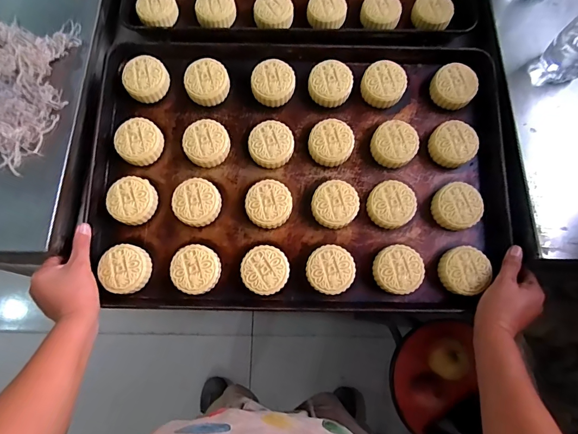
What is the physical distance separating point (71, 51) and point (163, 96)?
0.537 ft

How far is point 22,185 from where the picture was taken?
1.692 feet

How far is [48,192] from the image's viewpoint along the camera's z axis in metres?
0.51

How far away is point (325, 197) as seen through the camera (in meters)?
0.52

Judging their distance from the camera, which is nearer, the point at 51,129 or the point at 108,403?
the point at 51,129

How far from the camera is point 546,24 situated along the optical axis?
61.4cm

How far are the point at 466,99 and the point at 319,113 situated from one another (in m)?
0.22

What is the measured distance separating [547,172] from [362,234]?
56.2cm

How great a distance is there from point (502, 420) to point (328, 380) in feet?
3.10

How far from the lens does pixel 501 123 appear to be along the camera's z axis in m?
0.55

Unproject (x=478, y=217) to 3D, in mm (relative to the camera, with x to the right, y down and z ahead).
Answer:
(262, 1, 514)

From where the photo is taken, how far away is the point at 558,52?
532mm

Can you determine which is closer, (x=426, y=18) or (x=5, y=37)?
(x=5, y=37)

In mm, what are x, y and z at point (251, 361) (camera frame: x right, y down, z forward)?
(-130, 499, 1279)

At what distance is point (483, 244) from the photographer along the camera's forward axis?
54.0cm

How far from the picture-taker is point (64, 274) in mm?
477

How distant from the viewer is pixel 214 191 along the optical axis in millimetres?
530

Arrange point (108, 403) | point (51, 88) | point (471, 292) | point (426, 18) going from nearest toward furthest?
point (471, 292)
point (51, 88)
point (426, 18)
point (108, 403)

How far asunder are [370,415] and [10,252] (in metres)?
1.16

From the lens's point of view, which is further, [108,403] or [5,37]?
[108,403]

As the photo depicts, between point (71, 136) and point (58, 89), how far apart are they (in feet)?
0.28

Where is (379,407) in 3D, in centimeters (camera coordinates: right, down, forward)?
(30.1, 63.1, 123.0)

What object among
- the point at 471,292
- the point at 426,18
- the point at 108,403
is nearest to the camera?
the point at 471,292
